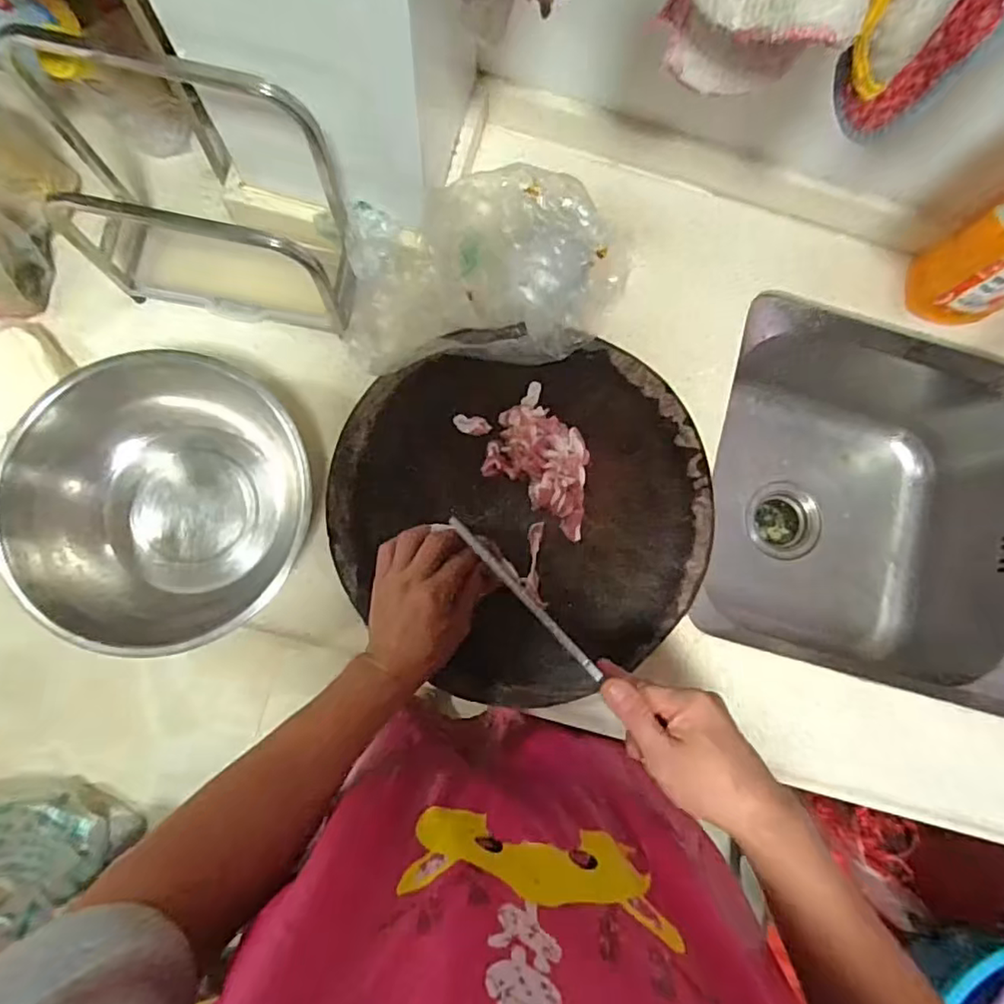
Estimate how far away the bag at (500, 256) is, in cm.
58.8
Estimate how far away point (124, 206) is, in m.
0.484
